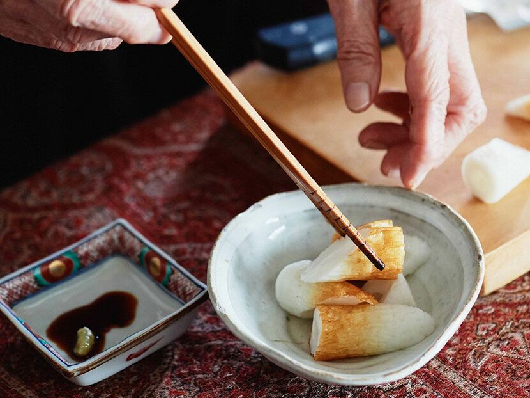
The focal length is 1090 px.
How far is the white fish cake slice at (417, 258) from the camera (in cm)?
54.7
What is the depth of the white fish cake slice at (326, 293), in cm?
52.6
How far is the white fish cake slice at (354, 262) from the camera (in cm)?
52.5
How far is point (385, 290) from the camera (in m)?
0.531
